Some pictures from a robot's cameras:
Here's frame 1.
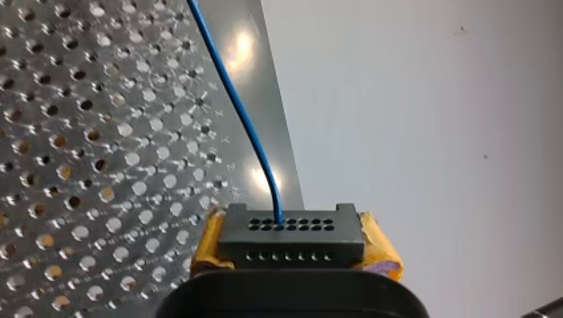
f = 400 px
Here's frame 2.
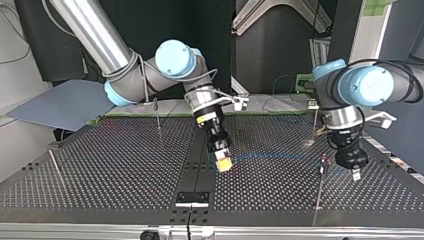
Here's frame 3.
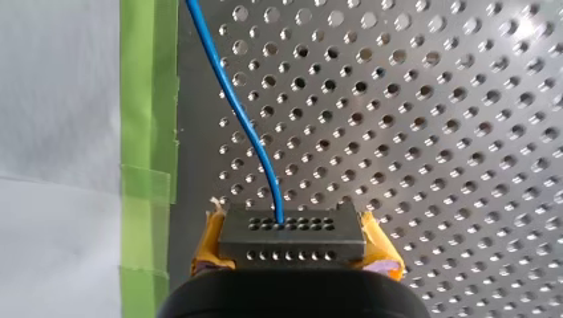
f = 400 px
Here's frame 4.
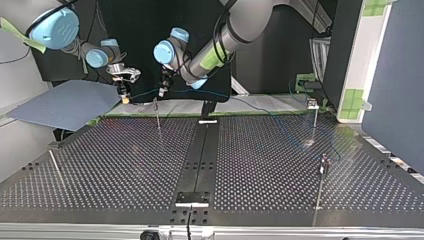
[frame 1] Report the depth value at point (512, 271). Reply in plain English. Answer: I'd say 43.7 centimetres.
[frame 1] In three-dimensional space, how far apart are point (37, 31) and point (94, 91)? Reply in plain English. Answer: Around 4.8 centimetres, point to point.
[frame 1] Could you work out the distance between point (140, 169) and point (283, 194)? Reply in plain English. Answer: About 10.3 centimetres, straight-line.
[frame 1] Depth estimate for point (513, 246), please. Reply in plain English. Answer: I'd say 43.9 centimetres.
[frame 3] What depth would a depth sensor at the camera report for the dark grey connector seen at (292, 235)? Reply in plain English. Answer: Close to 11.3 centimetres.
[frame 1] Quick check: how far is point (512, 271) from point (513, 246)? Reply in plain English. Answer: Roughly 2.7 centimetres.
